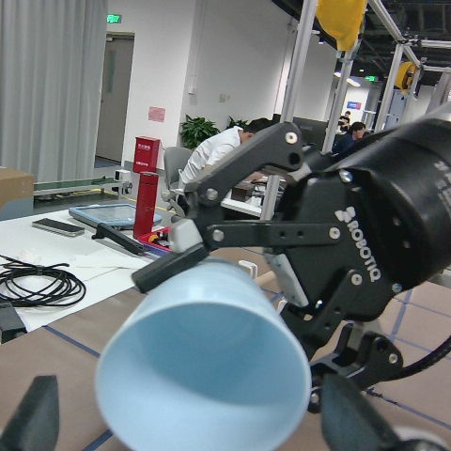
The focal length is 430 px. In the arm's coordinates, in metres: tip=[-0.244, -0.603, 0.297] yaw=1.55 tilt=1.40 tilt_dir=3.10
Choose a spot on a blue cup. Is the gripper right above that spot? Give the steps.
Blue cup: at (203, 371)
Spot straight below the gripper: below the image
Offset right in the image ≈ 0.014 m
Offset up in the image ≈ 0.060 m
Image right, in the arm's axes = (cos(yaw), sin(yaw)) = (cos(1.55), sin(1.55)) = (0.021, 1.000)
Image up, in the arm's axes = (-sin(yaw), cos(yaw)) = (-1.000, 0.021)
Move = offset right × image right + offset up × image up = 0.014 × (0.021, 1.000) + 0.060 × (-1.000, 0.021) = (-0.060, 0.015) m
Goal = tip + move = (-0.244, -0.603) + (-0.060, 0.015) = (-0.304, -0.588) m
Length of the move = √((-0.060)² + 0.015²) = 0.062 m
Lined up (within 0.02 m)? 0.062 ≥ 0.02, so no
